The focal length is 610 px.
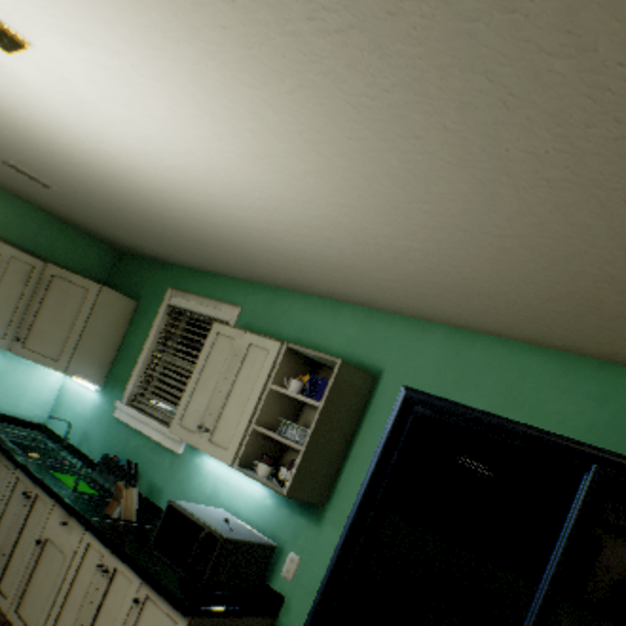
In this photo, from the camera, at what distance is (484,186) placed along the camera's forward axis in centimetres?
149

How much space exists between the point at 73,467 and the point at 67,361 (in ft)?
2.53

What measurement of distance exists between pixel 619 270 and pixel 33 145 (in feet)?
8.42

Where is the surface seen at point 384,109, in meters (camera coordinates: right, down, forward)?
(0.15, -0.41, 1.37)

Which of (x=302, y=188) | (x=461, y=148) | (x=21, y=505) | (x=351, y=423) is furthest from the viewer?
(x=21, y=505)

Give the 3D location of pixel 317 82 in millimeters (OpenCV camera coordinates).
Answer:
(14, -470, 1385)

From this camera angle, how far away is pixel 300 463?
2.78 m

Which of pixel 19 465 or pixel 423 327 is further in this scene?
pixel 19 465

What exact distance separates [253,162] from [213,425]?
1.66 metres

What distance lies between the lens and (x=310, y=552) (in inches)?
113

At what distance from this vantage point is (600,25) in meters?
0.91

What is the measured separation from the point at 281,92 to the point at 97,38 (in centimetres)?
51

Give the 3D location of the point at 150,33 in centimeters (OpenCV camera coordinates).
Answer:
(-36, -61, 151)

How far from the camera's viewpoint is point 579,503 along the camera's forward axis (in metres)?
2.23

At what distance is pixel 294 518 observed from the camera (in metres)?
3.03

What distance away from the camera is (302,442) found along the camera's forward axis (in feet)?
9.57

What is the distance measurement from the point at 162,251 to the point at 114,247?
0.97m

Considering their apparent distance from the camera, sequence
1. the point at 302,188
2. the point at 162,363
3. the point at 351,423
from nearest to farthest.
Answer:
the point at 302,188, the point at 351,423, the point at 162,363

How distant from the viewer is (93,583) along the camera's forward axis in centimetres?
297

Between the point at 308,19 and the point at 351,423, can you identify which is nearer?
the point at 308,19

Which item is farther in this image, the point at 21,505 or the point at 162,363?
the point at 162,363

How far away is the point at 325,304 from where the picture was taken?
350 centimetres

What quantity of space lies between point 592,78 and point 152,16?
92 cm
